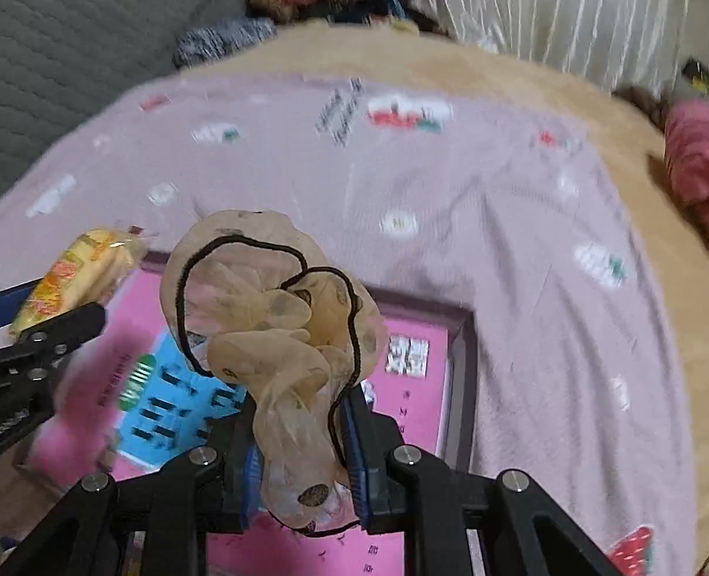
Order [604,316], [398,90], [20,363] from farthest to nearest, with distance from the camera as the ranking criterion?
[398,90] → [604,316] → [20,363]

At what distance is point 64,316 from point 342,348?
0.135 meters

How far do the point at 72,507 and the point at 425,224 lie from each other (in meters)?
0.347

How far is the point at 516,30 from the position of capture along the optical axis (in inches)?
63.46

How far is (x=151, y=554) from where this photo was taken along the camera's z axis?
1.59 inches

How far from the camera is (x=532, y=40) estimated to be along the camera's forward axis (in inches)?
64.93

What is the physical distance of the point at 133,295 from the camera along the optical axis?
28.7cm

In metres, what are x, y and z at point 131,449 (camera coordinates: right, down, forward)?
(-0.159, 0.119, 0.205)

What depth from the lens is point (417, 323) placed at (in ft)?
0.930

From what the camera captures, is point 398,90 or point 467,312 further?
point 398,90

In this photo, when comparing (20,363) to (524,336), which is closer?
(20,363)

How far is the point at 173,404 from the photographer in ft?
0.760

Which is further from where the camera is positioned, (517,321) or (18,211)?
(18,211)

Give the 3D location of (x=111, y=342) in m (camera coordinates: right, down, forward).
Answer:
(-0.208, 0.048, 0.256)

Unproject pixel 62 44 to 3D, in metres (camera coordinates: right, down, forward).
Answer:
(-0.625, -0.566, 0.458)

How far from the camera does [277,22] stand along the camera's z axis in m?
1.160

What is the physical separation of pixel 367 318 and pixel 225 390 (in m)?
0.179

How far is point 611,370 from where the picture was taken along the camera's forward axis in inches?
10.19

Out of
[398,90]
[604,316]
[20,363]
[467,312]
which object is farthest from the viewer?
[398,90]

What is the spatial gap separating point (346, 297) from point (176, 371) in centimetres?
20.7

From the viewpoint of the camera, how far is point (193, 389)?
24.1 centimetres

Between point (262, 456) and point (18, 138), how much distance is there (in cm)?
80.5

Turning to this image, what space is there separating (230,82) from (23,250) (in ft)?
1.700
